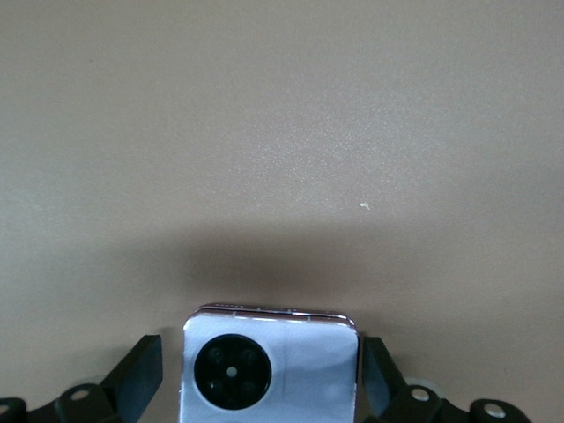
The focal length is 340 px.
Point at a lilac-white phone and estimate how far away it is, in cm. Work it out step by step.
Location: (261, 365)
Opposite edges: (183, 363), (357, 363)
Apparent size = 357 - 183 = 174 px
Actual size ≈ 7.2 cm
Distance from the camera = focal length * actual size / apparent size = 340 * 7.2 / 174 = 14.1 cm
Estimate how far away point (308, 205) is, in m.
0.153
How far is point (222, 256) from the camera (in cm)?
15.5
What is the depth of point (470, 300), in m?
0.152
